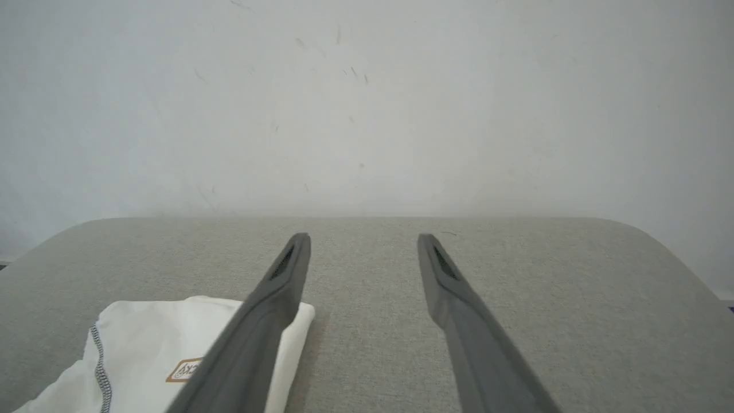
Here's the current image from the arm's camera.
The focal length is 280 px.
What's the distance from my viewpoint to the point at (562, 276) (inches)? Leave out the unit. 12.5
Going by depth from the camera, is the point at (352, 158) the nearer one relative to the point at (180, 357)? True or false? False.
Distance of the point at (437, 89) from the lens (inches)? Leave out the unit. 17.5
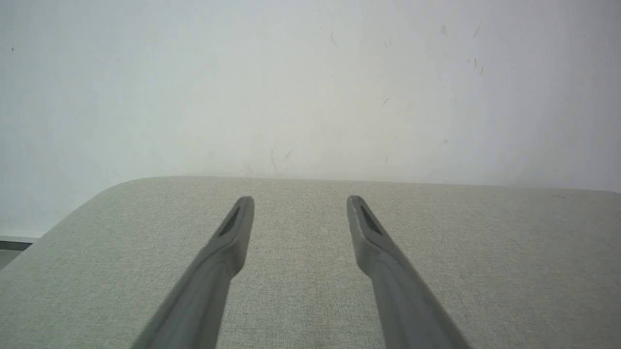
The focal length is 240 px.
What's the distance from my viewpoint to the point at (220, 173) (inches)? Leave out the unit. 23.1
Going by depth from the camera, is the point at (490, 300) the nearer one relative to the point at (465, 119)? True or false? True.
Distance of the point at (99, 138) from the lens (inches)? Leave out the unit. 21.3
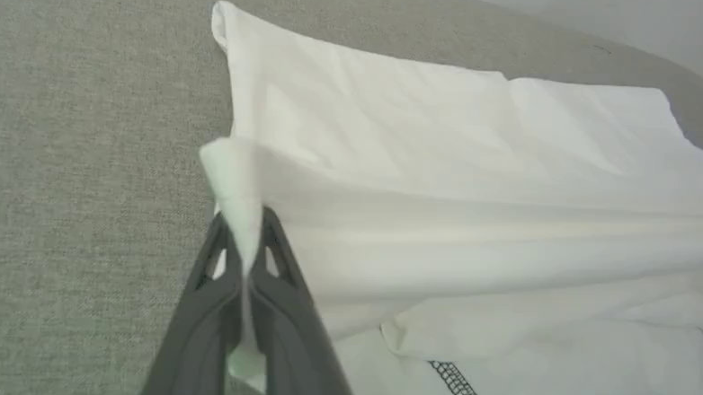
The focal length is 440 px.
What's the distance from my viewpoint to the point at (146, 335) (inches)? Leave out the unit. 5.5
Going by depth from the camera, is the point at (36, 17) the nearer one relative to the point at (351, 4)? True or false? True.
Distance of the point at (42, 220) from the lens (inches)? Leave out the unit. 5.5
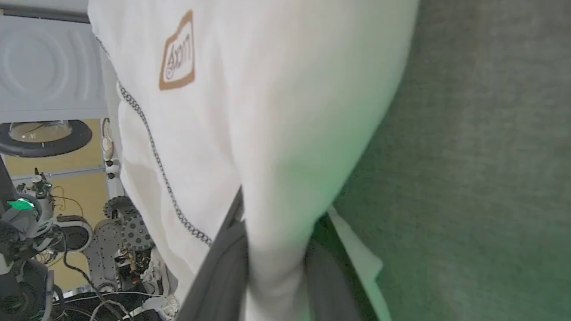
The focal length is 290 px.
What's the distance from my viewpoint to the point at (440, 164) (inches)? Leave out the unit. 3.1
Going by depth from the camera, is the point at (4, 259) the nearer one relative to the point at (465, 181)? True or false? False.
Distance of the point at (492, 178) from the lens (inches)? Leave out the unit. 2.8
